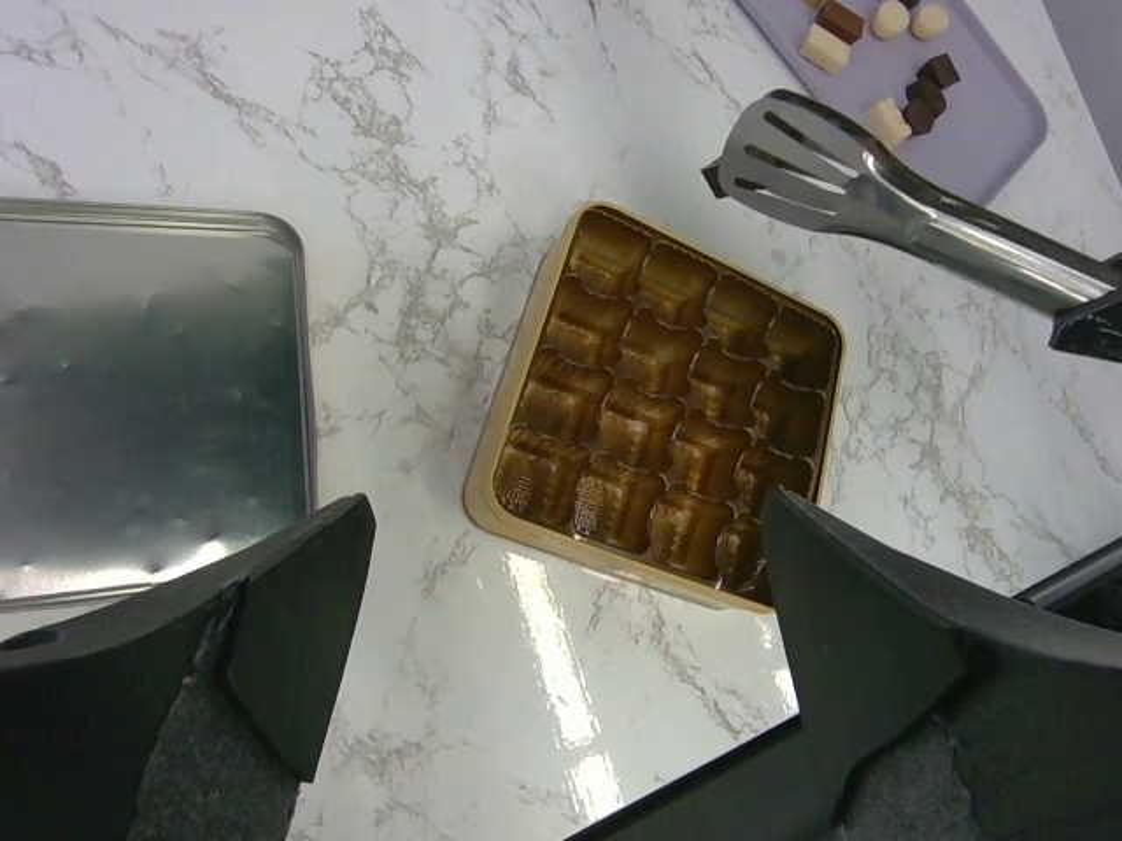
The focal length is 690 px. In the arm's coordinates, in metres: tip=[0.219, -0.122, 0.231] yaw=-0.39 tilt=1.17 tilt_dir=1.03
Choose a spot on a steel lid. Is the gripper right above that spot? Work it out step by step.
Steel lid: pixel (149, 423)
Spot straight below the gripper: (423, 567)
Gap right in the image ≈ -0.132 m
Gap up in the image ≈ 0.064 m
Image right, in the arm's axes = (cos(yaw), sin(yaw)) = (cos(-0.39), sin(-0.39)) = (0.925, -0.380)
Image up, in the arm's axes = (-sin(yaw), cos(yaw)) = (0.380, 0.925)
Move = gap right × image right + gap up × image up = -0.132 × (0.925, -0.380) + 0.064 × (0.380, 0.925) = (-0.098, 0.109) m
Target = tip + move = (0.219, -0.122) + (-0.098, 0.109) = (0.121, -0.013) m
Distance to move = √((-0.098)² + 0.109²) = 0.147 m
Lined up (within 0.02 m)? 0.147 ≥ 0.02, so no
